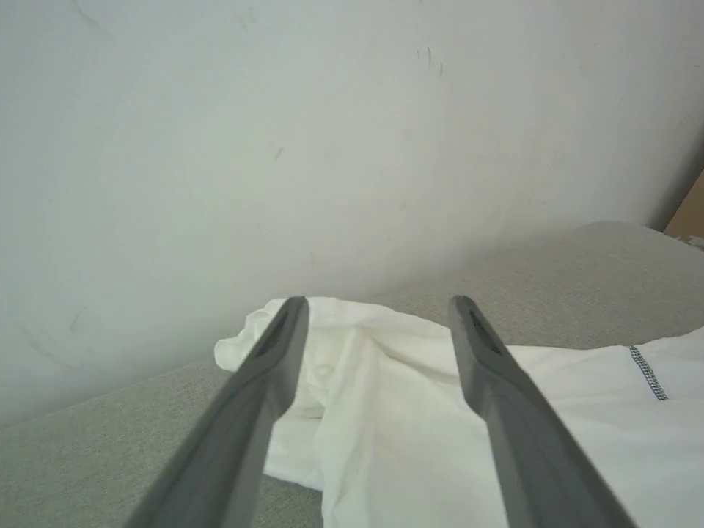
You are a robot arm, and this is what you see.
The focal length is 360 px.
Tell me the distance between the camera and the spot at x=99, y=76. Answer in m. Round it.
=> Roughly 0.25 m.
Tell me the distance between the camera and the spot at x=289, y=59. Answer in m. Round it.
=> Roughly 0.29 m.
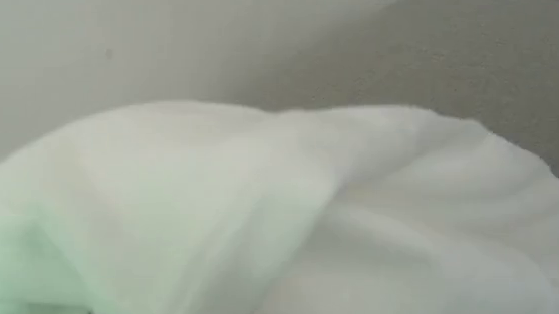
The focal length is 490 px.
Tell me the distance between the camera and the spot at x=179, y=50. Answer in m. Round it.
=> Roughly 0.45 m.
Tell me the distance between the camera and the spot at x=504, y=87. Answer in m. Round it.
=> Roughly 0.43 m.
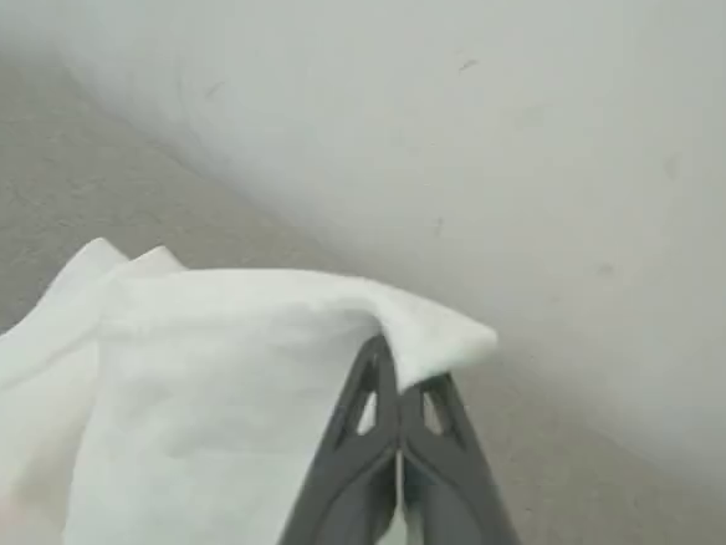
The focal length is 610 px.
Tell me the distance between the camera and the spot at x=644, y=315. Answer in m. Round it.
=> Roughly 0.41 m.
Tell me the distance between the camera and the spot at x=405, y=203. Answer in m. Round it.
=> Roughly 0.47 m.
